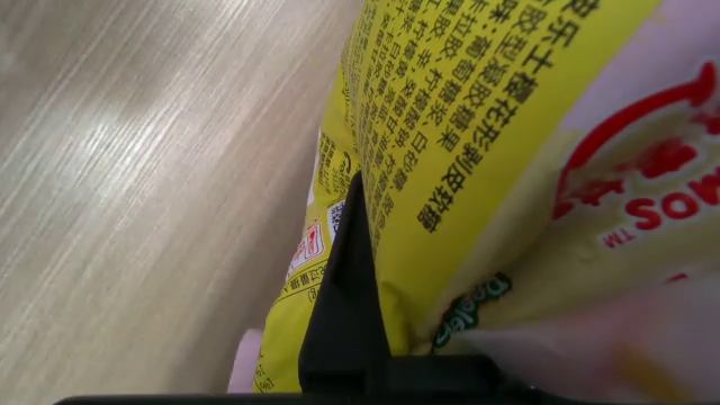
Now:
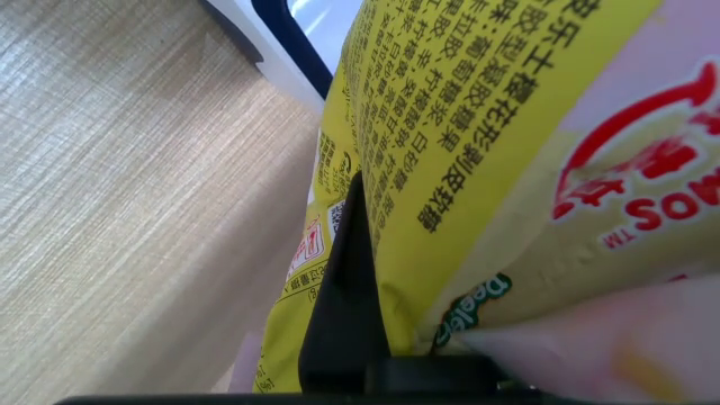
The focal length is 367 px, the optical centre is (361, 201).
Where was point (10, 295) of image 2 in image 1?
[213, 116]
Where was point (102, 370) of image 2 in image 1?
[260, 222]
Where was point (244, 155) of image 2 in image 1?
[329, 43]
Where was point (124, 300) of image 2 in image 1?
[269, 152]
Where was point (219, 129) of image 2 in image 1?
[312, 17]
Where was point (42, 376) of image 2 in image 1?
[228, 204]
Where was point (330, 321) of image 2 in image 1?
on the gripper
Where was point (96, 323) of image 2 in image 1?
[255, 166]
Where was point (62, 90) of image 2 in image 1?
out of view
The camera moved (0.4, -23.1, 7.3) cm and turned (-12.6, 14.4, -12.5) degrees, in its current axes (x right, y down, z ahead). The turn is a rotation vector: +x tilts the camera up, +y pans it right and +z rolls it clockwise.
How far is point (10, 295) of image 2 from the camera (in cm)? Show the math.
In image 1: (213, 116)
Lens distortion: too large to triangulate
Depth by eye ≈ 19.4 cm
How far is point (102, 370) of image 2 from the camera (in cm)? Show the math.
In image 1: (260, 222)
Lens distortion: small
Without the rotation = (260, 222) rotated by (12.6, -14.4, 12.5) degrees = (155, 102)
Parallax in y = 102 − 370 = -268 px
Pixels from centre = 102 − 201 = -99 px
Depth = (focal length × move down − pixels from centre × move ahead) ÷ parallax = (367 × (-23.1) − (-99) × 7.3) ÷ (-268) = (-8477.7 − (-722.7)) ÷ (-268) = -7755 ÷ (-268) = 28.9 cm
